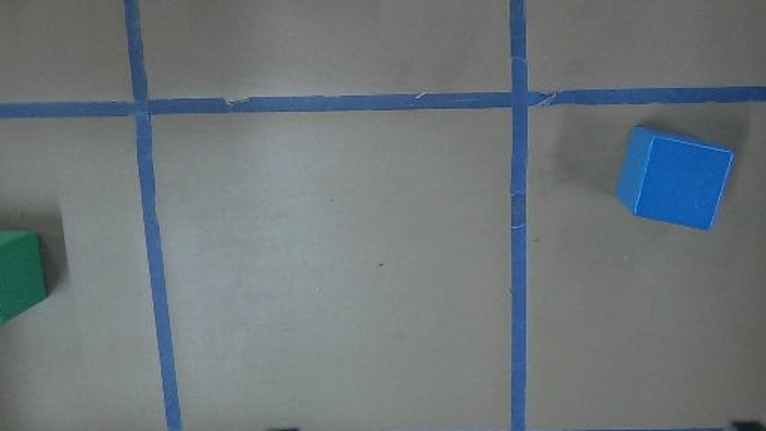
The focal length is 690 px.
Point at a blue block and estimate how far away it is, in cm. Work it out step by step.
Location: (674, 176)
Edge pixels: (623, 166), (722, 191)
Apparent span = √((722 - 623)² + (191 - 166)²) = 102 px
Actual span ≈ 6.2 cm
Depth = focal length × actual span / apparent span = 690 × 6.2 / 102 = 41.9 cm
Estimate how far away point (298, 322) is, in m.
0.48
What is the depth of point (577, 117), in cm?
44.5
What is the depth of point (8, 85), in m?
0.45
